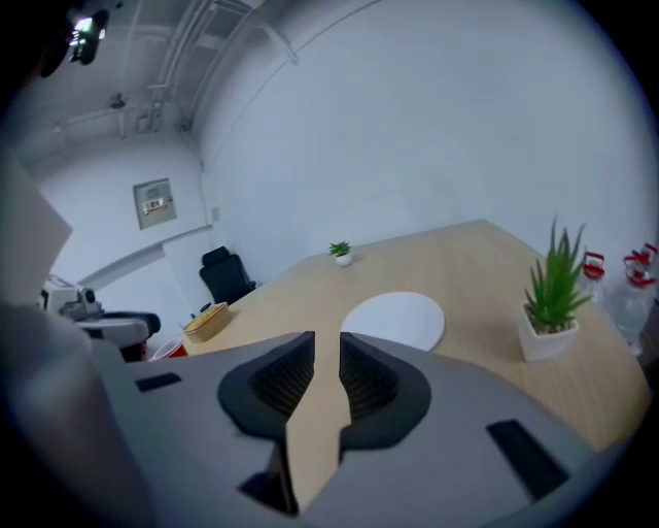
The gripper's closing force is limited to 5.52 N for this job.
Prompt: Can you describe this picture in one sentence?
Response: A gripper with black fingers is held over a light wooden table in a white-walled room, with a round white object, potted plants and a basket on the table.

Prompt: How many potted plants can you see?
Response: There are two potted plants.

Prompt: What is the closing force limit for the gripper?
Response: 5.52 N

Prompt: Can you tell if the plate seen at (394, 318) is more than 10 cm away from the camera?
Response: Yes.

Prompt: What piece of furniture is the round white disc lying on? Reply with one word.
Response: Table

